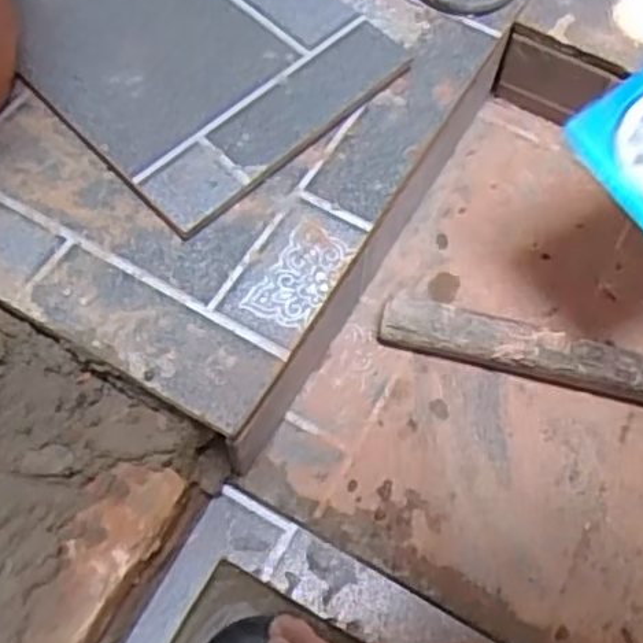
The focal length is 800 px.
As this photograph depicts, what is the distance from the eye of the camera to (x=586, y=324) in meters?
0.565

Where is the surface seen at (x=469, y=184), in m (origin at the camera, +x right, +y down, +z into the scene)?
(0.115, -0.107, 0.612)

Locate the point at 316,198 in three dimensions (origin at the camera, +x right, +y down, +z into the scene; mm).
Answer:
(-3, -80, 513)

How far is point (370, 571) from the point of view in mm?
496

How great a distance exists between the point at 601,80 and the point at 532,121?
0.247ft

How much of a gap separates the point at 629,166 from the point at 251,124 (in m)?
0.239

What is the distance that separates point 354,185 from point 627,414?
0.240 meters

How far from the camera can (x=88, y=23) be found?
55.9cm

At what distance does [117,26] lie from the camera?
55.9 centimetres

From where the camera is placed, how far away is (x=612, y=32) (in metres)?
0.576

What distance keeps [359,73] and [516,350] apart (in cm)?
21.8

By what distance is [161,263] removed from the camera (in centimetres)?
49.0

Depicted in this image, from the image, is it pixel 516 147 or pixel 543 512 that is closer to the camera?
pixel 543 512

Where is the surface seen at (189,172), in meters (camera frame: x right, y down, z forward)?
(-0.083, -0.095, 0.507)

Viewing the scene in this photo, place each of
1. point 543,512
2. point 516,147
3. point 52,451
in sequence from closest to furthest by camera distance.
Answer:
point 52,451 < point 543,512 < point 516,147

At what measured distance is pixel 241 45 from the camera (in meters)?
0.550

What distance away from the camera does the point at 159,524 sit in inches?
18.62

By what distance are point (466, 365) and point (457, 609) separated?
0.509 ft

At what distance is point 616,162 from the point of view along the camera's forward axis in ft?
1.448

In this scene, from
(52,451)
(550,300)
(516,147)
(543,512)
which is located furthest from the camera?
(516,147)

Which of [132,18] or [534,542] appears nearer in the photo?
[534,542]

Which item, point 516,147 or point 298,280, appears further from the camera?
point 516,147

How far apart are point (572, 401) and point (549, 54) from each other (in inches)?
10.28
